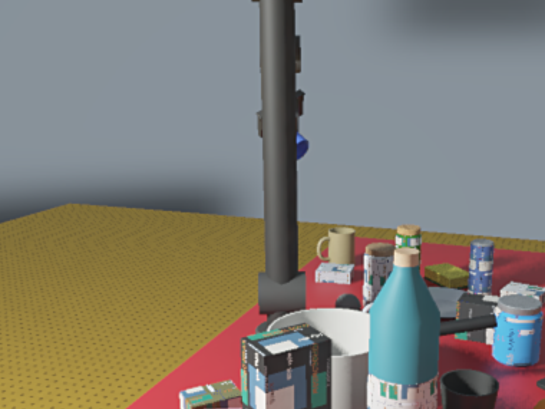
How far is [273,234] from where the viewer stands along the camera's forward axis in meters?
1.230

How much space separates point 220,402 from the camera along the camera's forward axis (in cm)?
101.3

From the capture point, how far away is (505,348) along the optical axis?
116.1cm

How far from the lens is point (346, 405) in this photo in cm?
98.7

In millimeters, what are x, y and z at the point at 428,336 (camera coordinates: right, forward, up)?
(187, 783, -159)

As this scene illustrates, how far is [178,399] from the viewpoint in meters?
1.093

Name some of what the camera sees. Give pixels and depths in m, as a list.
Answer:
- box (334,273): 1.646 m
- jar (377,269): 1.417 m

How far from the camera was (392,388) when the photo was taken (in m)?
0.796

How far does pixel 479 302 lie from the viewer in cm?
127.2

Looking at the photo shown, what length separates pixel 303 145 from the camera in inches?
67.95
